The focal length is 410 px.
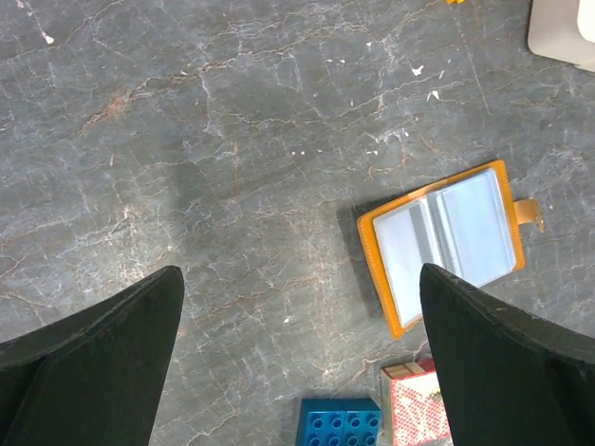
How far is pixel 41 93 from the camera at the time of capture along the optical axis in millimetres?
269

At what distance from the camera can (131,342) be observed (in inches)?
4.12

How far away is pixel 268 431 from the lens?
13.11 inches

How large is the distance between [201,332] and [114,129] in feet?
0.521

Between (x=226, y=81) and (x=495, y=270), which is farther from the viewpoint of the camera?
(x=495, y=270)

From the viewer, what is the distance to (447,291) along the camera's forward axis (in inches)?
4.72

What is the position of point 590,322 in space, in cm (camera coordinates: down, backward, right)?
(10.1, -40.7, 29.8)

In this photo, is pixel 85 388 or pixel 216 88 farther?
pixel 216 88

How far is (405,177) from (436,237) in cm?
5.6

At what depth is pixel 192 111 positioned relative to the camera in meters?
0.293

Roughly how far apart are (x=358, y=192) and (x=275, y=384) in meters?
0.169

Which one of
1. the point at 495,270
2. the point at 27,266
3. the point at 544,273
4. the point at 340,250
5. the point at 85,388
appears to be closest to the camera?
the point at 85,388

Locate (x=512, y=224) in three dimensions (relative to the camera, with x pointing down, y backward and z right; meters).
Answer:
(0.001, -0.364, 0.194)

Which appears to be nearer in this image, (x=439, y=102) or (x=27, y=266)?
(x=27, y=266)

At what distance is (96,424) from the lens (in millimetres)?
87

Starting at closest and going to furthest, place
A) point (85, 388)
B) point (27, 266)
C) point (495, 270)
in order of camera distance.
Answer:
1. point (85, 388)
2. point (27, 266)
3. point (495, 270)

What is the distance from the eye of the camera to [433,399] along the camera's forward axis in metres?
0.344

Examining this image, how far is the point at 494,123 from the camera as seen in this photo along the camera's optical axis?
0.355 meters

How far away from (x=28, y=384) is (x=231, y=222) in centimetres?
24.3

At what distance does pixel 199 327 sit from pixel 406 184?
7.90 inches

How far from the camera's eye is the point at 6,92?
264mm

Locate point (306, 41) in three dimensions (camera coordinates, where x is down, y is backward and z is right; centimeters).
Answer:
(-13.6, -30.7, 0.7)
